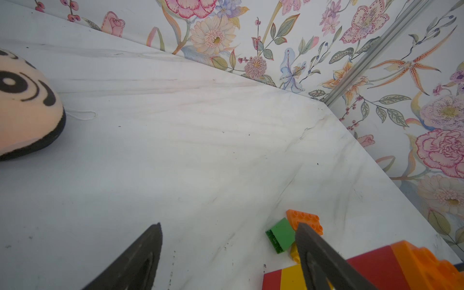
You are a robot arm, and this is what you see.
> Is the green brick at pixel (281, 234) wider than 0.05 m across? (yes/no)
no
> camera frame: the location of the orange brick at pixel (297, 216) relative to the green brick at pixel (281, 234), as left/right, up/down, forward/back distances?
right 0.040 m, up 0.007 m, forward 0.039 m
